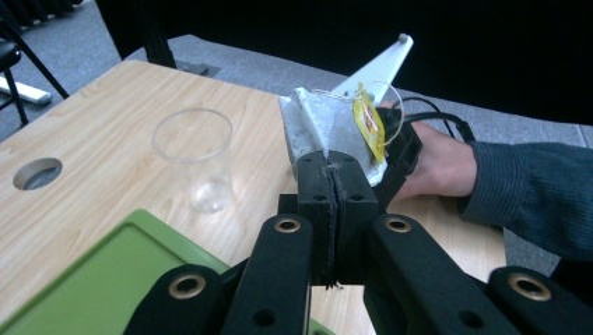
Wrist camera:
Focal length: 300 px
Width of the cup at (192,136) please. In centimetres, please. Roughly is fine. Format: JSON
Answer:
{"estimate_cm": 5}
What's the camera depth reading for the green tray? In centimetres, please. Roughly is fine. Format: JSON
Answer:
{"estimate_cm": 15}
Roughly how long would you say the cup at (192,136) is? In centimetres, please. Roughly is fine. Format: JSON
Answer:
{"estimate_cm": 10}
